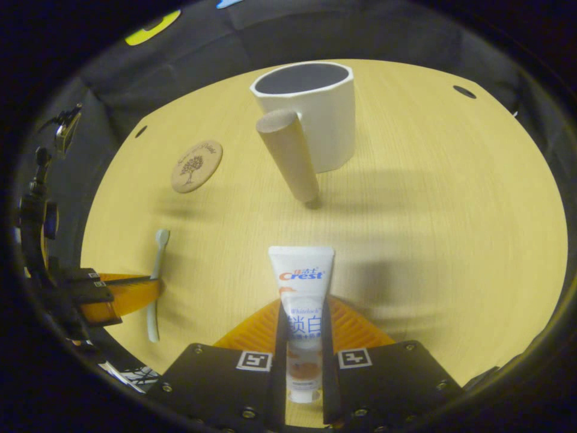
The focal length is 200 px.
Measured from the camera, the wooden peg handle at <290, 157> is 3.8 inches away.
Looking at the round cork coaster at <196, 165> and pixel <363, 358>, the camera sits closer to pixel <363, 358>.
Measured in 3D, the distance from the white cup at <317, 111> to pixel <296, 124> is 1.5 inches.
Between the toothbrush at <158, 252> and the white toothpaste tube at <302, 282>, the greater distance from the camera belongs to the toothbrush.
The z-distance from the camera to pixel <295, 157> is 3.8 inches.
The camera sees the white cup at <317, 111> at a depth of 4.1 inches.
Between pixel <393, 139> and pixel <302, 76>, the nearer to the camera turns out to be pixel <302, 76>.
